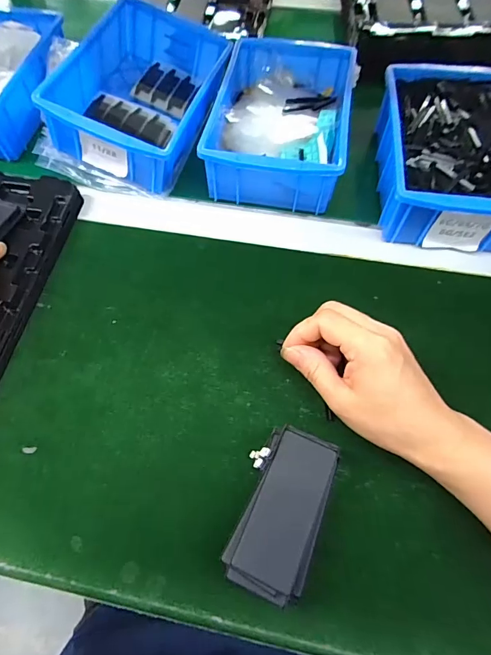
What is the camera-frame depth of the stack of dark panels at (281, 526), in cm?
26.1
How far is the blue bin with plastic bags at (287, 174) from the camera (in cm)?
42.8
